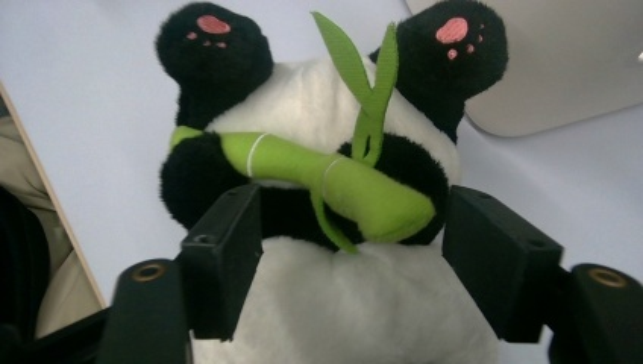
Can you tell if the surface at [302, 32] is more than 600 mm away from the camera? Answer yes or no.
no
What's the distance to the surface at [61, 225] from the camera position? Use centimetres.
37.0 cm
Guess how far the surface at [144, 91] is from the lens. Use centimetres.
27.7 cm
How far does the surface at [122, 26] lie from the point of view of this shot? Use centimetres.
30.7 cm
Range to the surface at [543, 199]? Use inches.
8.9 in
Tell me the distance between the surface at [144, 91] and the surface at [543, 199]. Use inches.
12.6 in
